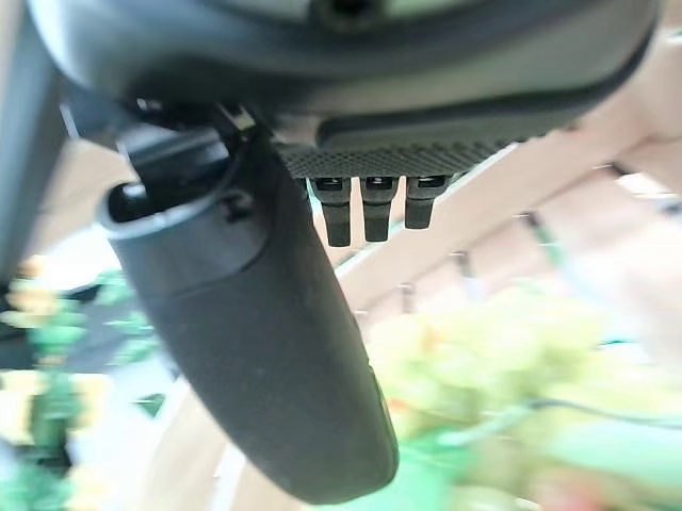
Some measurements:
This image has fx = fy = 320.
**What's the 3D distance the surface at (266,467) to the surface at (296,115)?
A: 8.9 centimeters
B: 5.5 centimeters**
A

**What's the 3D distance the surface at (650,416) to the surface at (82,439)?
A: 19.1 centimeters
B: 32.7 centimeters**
B

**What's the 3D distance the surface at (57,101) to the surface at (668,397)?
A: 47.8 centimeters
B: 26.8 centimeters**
B

